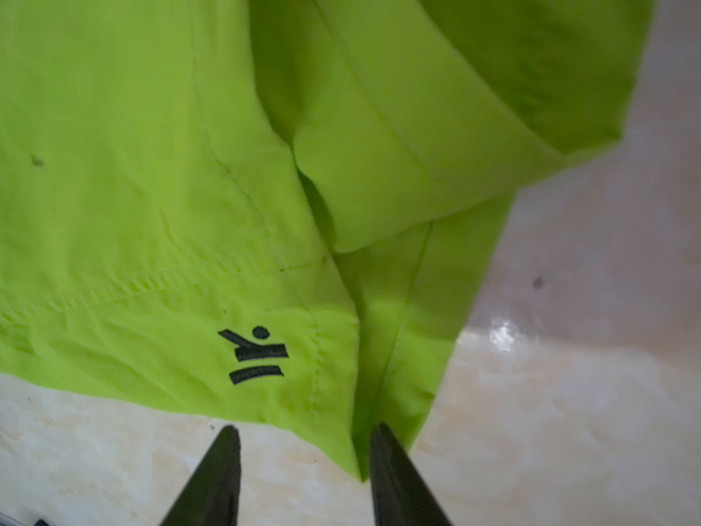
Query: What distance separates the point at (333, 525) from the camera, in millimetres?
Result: 173 millimetres
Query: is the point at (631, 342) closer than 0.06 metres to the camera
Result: No
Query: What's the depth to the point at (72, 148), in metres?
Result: 0.107 metres
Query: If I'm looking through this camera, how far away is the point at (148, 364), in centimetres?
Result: 14.5 centimetres
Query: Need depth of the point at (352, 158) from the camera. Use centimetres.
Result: 9.1 centimetres
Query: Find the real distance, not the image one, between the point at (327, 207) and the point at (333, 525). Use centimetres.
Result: 15.2 centimetres
